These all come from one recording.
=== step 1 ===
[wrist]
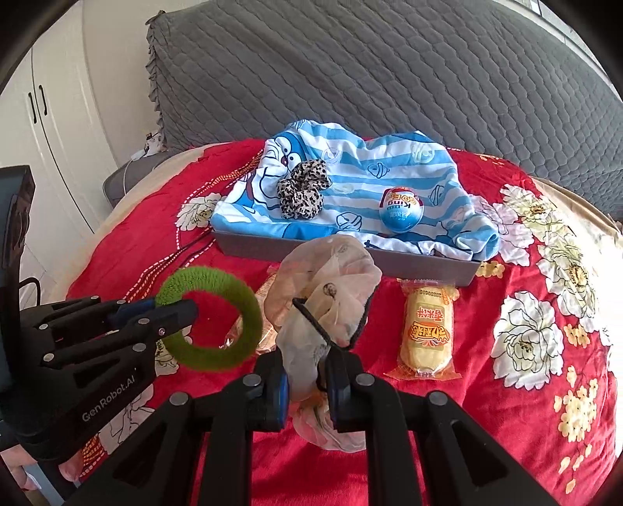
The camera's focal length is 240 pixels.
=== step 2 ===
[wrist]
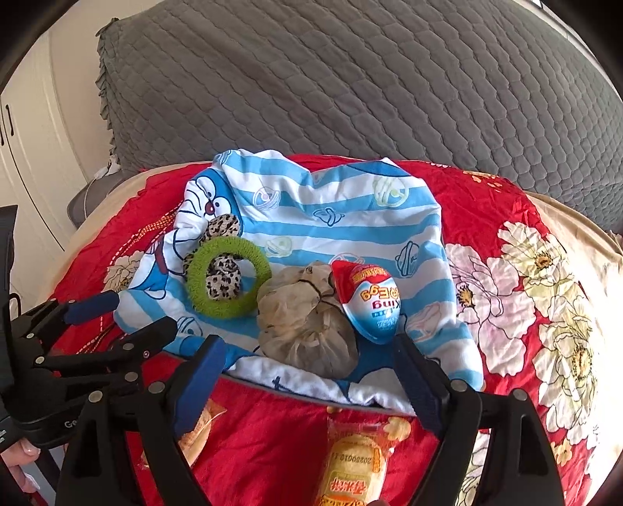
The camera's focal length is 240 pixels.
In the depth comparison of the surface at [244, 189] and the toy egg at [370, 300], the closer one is the toy egg at [370, 300].
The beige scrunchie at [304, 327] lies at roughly 175mm from the camera.
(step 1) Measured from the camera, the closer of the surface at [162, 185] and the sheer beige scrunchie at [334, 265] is the sheer beige scrunchie at [334, 265].
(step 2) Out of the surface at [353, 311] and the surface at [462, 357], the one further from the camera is the surface at [353, 311].
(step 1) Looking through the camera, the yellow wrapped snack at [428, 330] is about 166mm away.
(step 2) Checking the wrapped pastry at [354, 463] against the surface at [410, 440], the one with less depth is the wrapped pastry at [354, 463].
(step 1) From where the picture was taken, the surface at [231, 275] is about 156mm away.
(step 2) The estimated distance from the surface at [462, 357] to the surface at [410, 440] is 81mm.
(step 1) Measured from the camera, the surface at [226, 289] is 154mm away.
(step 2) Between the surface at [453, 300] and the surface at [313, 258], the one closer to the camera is the surface at [453, 300].
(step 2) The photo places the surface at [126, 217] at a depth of 340mm.
